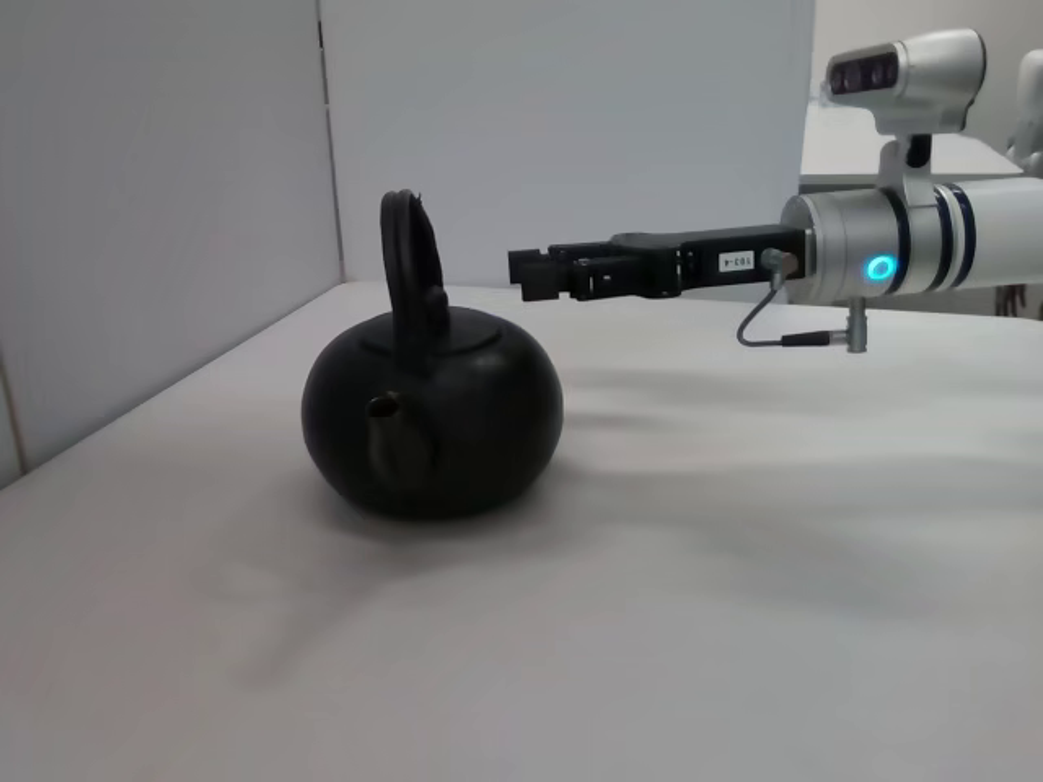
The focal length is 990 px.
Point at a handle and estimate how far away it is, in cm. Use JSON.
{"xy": [409, 259], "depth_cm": 46.2}
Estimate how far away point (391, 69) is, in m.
0.817
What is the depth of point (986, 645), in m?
0.392
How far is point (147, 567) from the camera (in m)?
0.462
